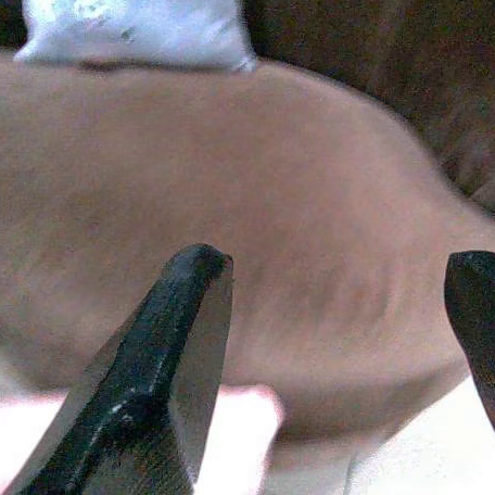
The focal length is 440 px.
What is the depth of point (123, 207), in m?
0.375
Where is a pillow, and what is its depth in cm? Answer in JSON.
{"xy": [174, 20], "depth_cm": 53.2}
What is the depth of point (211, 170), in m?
0.419
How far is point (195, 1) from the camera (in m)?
0.536
